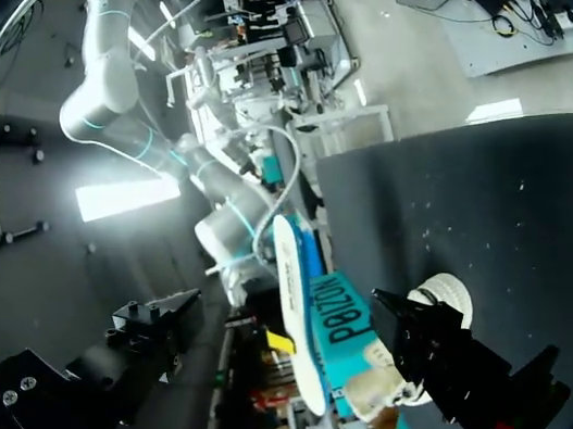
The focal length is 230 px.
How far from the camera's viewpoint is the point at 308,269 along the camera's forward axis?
170 millimetres

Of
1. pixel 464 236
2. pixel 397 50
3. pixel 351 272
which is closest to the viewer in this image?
pixel 464 236

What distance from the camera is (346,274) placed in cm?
71.8

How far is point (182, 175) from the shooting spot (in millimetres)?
667

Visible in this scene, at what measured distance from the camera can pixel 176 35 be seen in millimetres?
3906

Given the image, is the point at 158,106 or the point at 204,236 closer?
the point at 204,236

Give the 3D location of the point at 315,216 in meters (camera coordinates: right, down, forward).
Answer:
(0.182, 0.014, 1.420)

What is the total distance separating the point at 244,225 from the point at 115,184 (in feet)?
7.150

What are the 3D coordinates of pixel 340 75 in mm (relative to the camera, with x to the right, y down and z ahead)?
(457, -1167, 1638)

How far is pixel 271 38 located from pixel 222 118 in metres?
1.083

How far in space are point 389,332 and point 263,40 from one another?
2274 millimetres

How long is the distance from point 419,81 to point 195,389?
4183 mm

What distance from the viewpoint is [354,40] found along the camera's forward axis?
131.2cm

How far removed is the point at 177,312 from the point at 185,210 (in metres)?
5.349

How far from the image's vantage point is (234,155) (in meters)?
1.476

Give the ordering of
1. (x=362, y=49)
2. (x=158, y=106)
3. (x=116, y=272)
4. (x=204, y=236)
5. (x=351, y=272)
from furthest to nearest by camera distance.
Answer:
(x=158, y=106), (x=116, y=272), (x=362, y=49), (x=351, y=272), (x=204, y=236)

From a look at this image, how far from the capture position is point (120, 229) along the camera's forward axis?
2526 mm

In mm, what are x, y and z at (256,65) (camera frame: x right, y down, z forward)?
(-545, -2682, 3491)

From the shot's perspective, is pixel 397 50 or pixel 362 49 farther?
pixel 362 49

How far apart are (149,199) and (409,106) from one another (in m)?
2.934

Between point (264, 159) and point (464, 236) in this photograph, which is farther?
point (264, 159)

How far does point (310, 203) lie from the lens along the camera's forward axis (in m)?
1.392

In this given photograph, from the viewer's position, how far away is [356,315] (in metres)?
0.533
